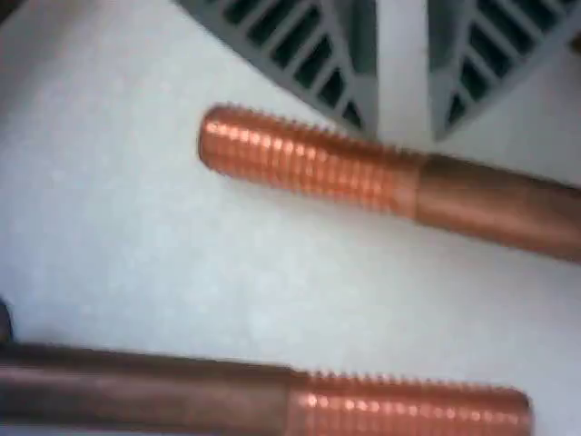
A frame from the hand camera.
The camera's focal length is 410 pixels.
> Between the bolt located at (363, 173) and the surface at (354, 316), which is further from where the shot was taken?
Looks like the surface at (354, 316).
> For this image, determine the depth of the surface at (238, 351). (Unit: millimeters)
Somewhere near 143 mm.
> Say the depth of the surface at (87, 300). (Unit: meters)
Estimated at 0.138 m.
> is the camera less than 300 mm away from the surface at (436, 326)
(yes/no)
Yes
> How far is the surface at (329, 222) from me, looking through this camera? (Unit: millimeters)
I'd say 131 mm.
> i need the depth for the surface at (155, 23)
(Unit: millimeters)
It's 116 mm away.
